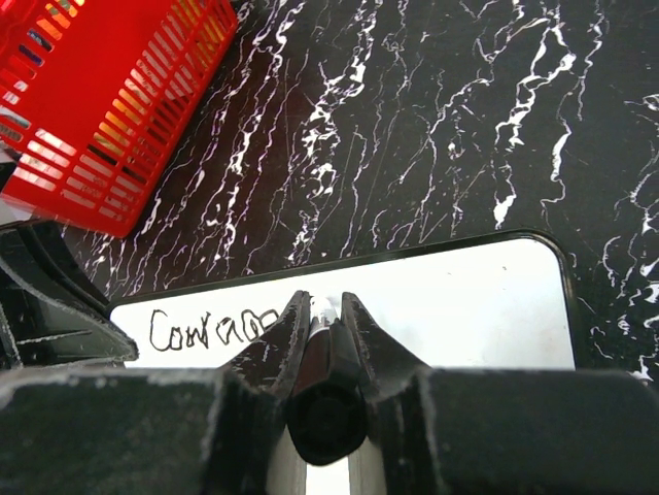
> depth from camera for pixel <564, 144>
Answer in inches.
Maybe 13.6 in.
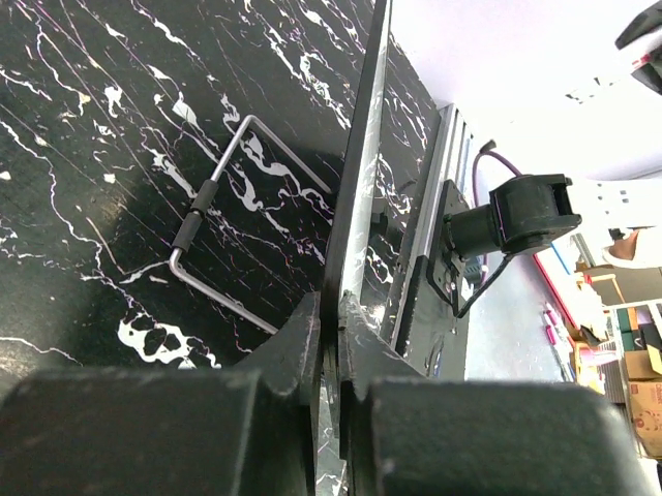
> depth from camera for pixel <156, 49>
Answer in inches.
Maybe 11.0 in.
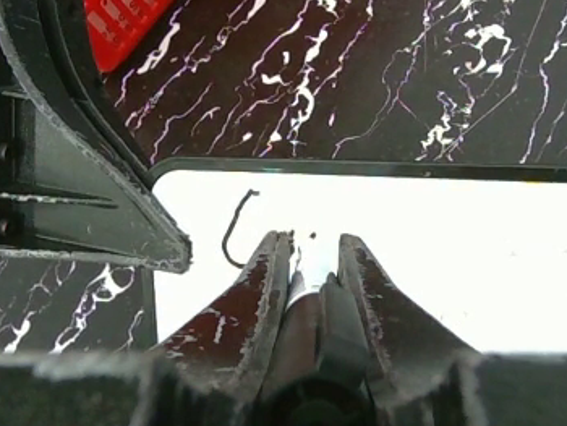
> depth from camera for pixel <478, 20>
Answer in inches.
Maybe 15.9 in.
